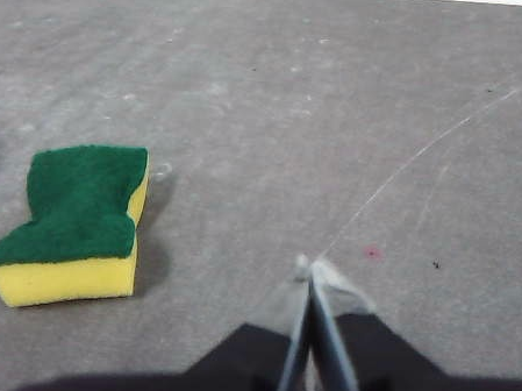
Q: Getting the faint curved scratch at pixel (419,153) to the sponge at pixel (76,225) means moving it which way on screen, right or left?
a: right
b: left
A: b: left
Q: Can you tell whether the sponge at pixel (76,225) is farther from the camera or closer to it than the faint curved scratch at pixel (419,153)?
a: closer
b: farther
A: a: closer
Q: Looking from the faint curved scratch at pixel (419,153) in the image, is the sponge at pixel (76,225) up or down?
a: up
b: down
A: b: down
